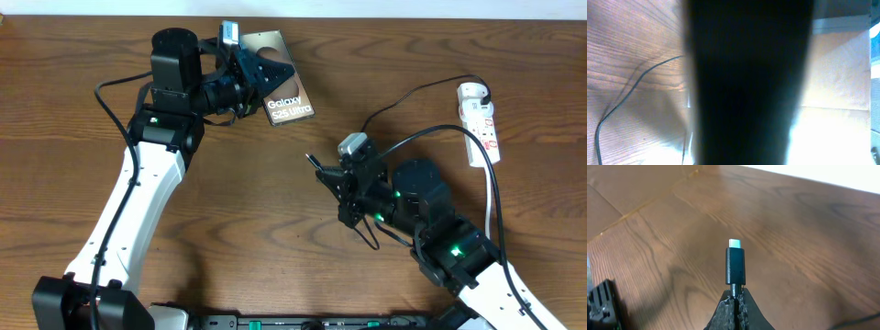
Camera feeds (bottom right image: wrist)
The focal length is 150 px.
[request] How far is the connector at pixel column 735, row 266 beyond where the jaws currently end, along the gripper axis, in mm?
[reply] 7mm
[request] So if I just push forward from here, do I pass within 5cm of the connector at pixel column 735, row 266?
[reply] yes
